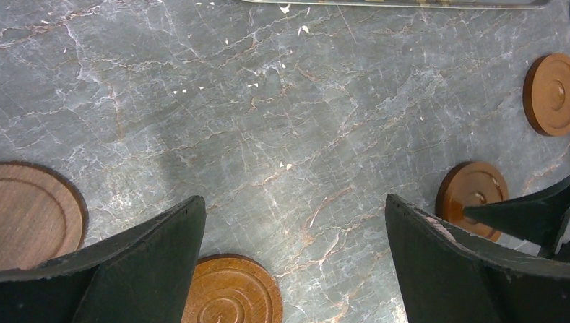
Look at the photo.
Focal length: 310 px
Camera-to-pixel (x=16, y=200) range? Around 22.2 cm.
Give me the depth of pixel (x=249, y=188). Somewhere near 28.0 cm.
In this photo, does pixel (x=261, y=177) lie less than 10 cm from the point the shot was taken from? No
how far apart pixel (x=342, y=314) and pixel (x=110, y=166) They're about 25.6 cm apart.
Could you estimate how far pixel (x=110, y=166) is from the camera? 24.4 cm.
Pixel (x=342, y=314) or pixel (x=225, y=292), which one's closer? That's pixel (x=225, y=292).
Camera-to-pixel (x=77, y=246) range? Close to 23.5 cm.
